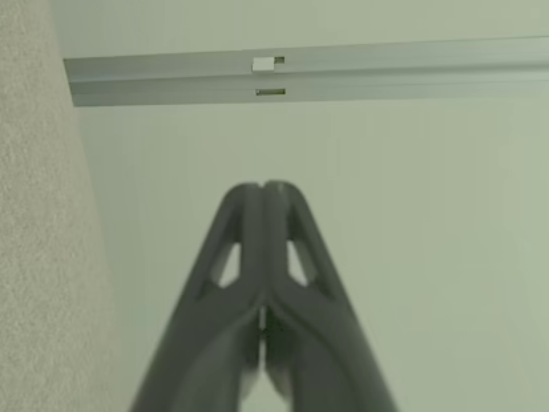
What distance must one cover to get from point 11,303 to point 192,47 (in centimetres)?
46.6

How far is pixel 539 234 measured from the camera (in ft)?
2.865

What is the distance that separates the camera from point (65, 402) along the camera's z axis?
38.3 centimetres

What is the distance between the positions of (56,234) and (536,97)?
600mm

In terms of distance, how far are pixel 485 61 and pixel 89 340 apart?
52.9cm

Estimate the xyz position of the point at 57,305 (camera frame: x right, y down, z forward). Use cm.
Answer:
(-12.6, 5.7, 37.6)

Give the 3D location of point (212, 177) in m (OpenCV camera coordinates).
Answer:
(-0.078, -0.039, 0.825)

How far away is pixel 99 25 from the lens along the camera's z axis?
703 mm

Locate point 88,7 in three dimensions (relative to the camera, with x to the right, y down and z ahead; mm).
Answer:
(-204, -221, 692)

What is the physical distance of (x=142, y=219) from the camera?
34.14 inches

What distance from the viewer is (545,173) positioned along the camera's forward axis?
32.33 inches

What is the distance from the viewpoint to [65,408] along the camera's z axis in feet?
1.256

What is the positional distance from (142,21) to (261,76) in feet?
0.482

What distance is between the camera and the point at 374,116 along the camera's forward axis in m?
0.776

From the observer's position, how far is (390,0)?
2.254ft

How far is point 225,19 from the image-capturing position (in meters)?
0.699

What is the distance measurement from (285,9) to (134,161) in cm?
27.5
